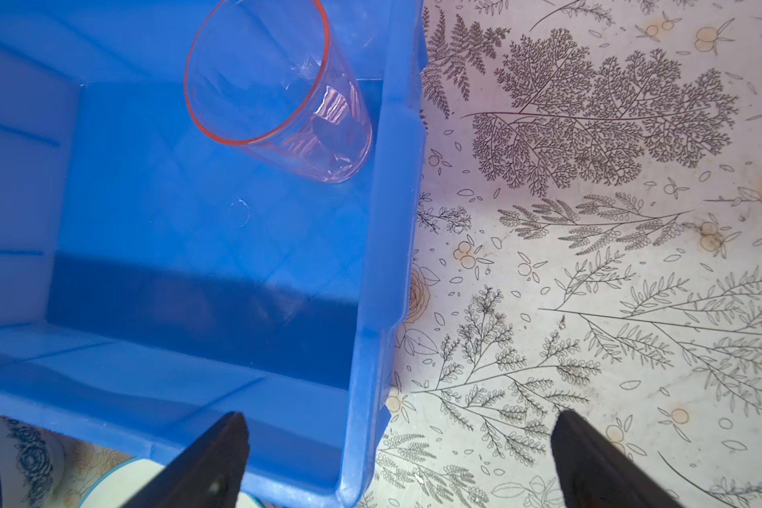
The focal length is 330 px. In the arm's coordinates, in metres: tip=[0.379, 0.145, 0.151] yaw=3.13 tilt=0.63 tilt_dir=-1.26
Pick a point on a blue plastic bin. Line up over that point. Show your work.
Blue plastic bin: at (164, 285)
Going straight down, the gripper lands at: (442, 349)
Error right in the picture ~ -0.230 m
Error up in the picture ~ 0.043 m
Picture right, in the arm's axes = (cos(yaw), sin(yaw)) = (cos(3.13), sin(3.13)) = (-1.000, 0.012)
Picture up, in the arm's axes = (-sin(yaw), cos(yaw)) = (-0.012, -1.000)
Move = error right * picture right + error up * picture up = -0.230 * (-1.000, 0.012) + 0.043 * (-0.012, -1.000) = (0.229, -0.046) m
Target = tip + move = (0.379, 0.145) + (0.229, -0.046) = (0.608, 0.099) m
Length of the move = sqrt(0.229**2 + (-0.046)**2) = 0.234 m
Lined up before the move (within 0.02 m)? 0.234 >= 0.02, so no
